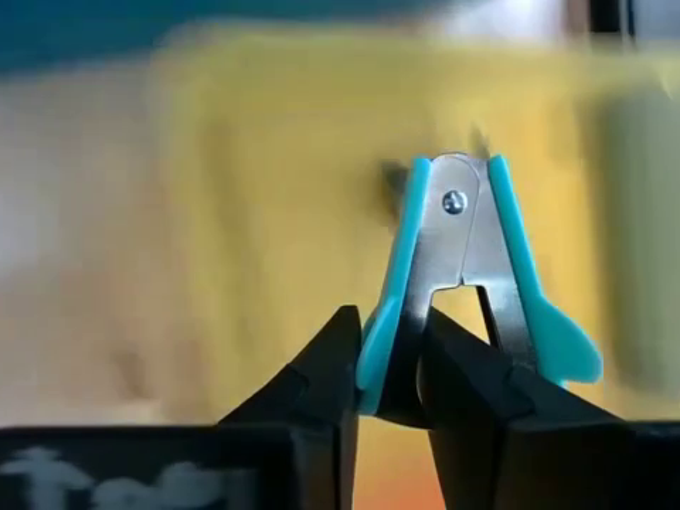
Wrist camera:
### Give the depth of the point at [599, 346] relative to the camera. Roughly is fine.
28 cm

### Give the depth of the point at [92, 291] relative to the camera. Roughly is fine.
16 cm

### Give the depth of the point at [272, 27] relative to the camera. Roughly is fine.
19 cm

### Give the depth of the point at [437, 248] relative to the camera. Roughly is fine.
9 cm

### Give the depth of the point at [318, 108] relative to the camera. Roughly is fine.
20 cm

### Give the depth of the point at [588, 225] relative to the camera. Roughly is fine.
28 cm

